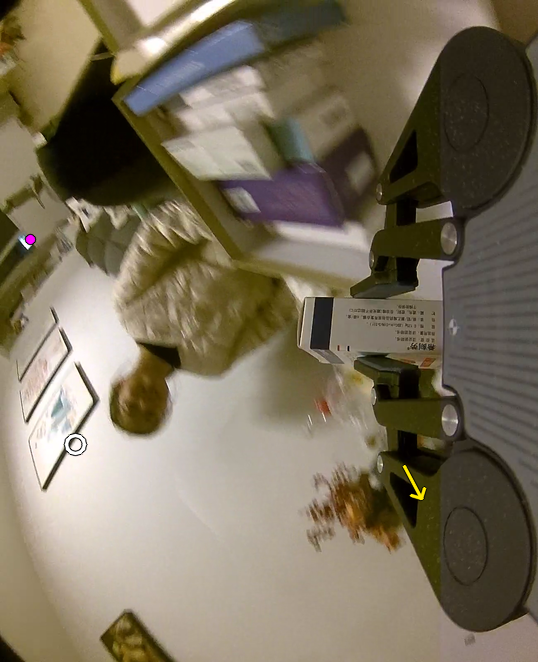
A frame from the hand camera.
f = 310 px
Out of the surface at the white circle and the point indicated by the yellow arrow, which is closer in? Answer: The point indicated by the yellow arrow sits closer.
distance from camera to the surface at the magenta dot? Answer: I'd estimate 307.4 cm.
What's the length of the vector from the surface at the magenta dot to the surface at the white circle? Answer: roughly 354.0 cm
